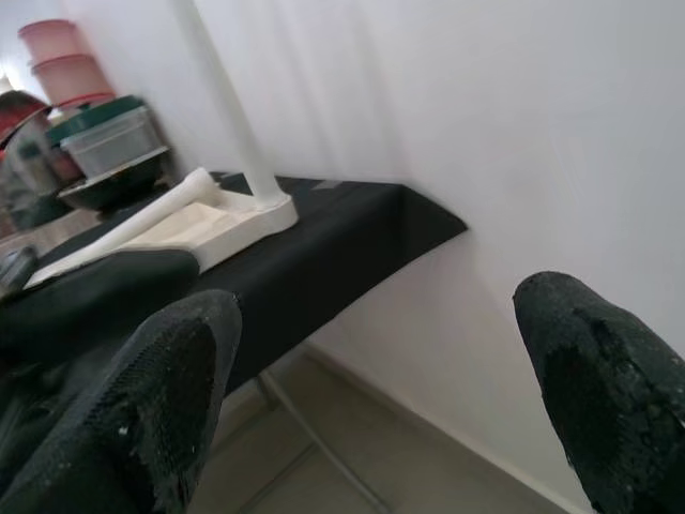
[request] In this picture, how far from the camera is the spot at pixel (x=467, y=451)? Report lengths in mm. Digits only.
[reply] 917
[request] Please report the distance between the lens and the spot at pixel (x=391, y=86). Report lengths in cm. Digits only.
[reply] 51.2
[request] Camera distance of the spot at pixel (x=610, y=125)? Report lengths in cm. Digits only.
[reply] 35.7
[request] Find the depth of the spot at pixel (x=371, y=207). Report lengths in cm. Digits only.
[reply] 60.6
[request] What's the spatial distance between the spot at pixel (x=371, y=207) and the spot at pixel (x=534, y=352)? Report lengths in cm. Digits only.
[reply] 52.2
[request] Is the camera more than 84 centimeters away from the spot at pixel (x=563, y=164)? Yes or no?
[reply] No
